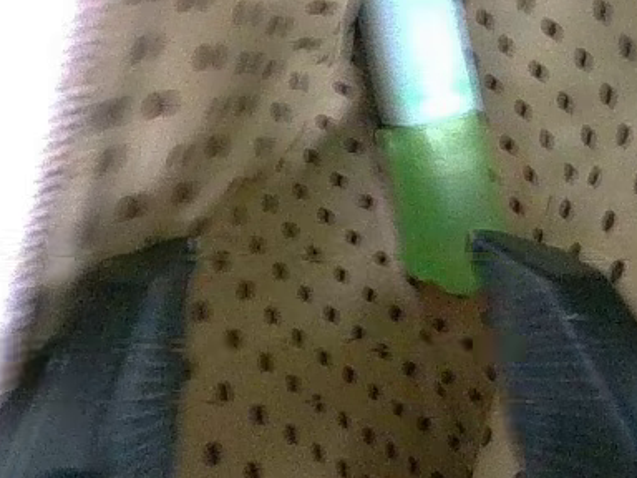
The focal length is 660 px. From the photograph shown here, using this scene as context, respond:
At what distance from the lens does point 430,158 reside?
149mm

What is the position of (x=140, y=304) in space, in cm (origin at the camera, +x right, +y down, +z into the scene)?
(-2.0, 0.7, 7.2)

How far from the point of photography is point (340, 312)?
15.3cm

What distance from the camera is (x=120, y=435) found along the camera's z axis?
0.065 metres

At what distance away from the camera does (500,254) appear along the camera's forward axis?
0.094 metres

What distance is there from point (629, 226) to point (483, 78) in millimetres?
61

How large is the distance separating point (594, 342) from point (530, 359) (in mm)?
13

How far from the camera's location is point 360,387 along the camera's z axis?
0.148m

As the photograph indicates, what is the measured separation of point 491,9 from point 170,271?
10.9cm

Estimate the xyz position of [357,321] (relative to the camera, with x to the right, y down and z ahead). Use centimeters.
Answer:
(0.9, 1.9, 15.4)

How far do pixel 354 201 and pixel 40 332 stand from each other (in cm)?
9.7

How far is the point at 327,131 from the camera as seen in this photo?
0.510 ft

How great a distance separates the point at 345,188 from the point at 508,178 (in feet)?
0.124

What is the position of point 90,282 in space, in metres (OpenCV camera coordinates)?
(-0.027, 0.005, 0.076)

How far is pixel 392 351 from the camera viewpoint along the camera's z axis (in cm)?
15.4

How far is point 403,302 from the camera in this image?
15.7 cm

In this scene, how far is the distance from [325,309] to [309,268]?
0.010 m

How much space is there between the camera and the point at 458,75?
14.9cm
